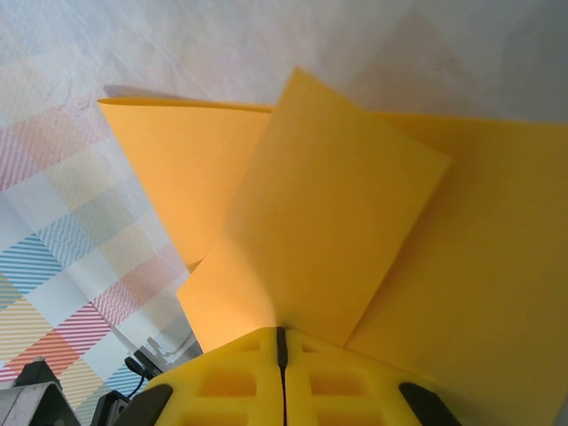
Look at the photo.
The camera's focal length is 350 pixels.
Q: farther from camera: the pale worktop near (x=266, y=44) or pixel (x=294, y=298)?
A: pixel (x=294, y=298)
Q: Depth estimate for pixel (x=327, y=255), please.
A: about 6.1 cm
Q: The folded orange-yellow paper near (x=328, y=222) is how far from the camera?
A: about 5.6 cm
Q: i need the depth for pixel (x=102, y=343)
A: about 70.5 cm
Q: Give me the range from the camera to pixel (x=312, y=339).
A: about 8.1 cm
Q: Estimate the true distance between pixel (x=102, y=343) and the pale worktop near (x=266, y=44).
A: about 80.5 cm
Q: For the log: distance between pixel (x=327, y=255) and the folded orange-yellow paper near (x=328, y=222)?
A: about 0.8 cm
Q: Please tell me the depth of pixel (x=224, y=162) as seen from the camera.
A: about 6.4 cm
